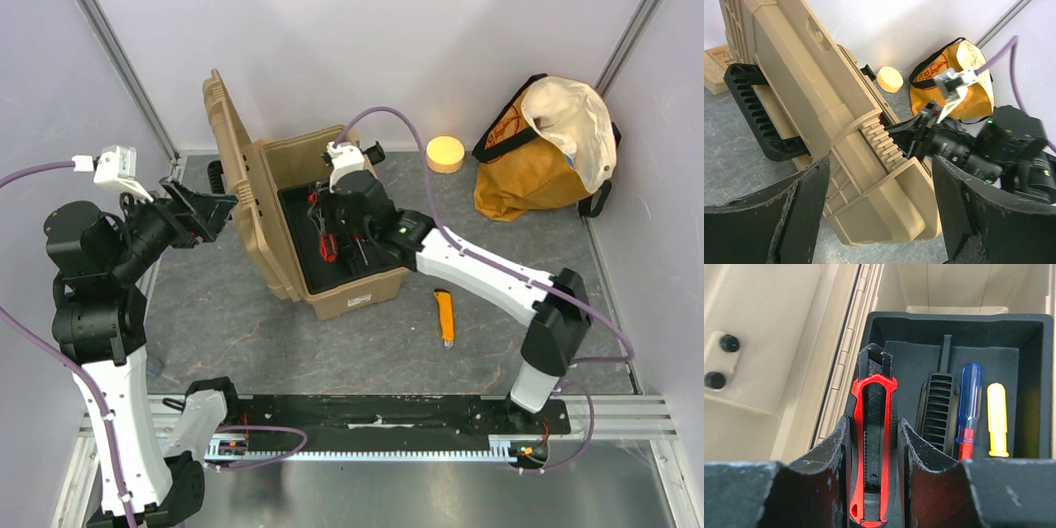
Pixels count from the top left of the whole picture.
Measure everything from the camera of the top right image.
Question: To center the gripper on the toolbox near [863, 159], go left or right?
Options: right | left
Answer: left

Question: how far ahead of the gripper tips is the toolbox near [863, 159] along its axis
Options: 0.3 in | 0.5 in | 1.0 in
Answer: 1.0 in

